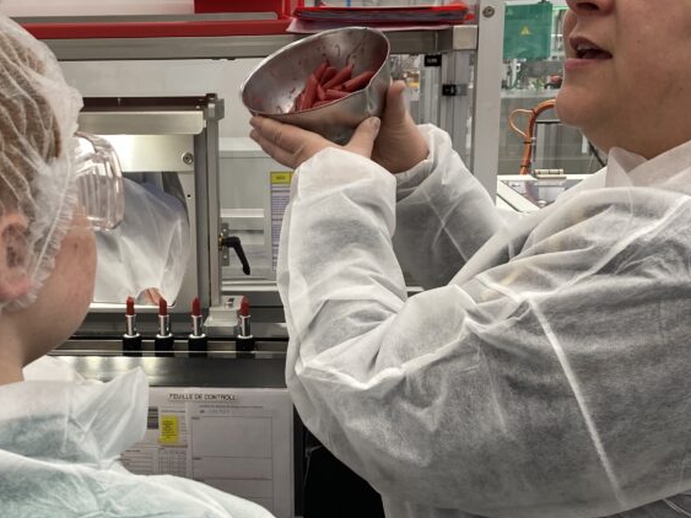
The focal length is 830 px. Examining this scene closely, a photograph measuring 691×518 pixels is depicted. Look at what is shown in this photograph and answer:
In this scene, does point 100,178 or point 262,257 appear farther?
point 262,257

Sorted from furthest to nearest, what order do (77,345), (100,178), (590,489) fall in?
(77,345) > (590,489) > (100,178)

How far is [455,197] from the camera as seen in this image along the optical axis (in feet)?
4.36

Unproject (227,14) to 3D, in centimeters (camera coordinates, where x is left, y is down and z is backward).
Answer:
(19, -39, -133)

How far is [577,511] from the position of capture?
875 millimetres

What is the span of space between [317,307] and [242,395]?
1.37 ft

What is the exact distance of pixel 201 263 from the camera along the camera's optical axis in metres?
1.65

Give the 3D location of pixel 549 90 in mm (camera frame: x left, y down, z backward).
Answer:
(-801, -671, -3467)

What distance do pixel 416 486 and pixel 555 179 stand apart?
2279 mm

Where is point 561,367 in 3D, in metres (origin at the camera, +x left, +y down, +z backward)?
(-0.20, 0.10, -0.81)

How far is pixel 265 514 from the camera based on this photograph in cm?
67

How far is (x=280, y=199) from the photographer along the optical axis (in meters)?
2.05

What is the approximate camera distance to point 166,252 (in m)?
1.71

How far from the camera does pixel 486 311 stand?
84cm

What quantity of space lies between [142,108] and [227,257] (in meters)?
0.43

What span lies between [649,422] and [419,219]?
60 centimetres

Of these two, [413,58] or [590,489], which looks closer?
[590,489]

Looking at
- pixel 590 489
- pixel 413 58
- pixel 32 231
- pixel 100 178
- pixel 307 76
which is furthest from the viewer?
pixel 413 58

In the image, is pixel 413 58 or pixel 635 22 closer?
pixel 635 22

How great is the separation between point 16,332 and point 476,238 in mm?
873

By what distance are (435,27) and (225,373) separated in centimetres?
66

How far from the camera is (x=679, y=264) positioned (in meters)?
0.79

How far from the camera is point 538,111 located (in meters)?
2.59
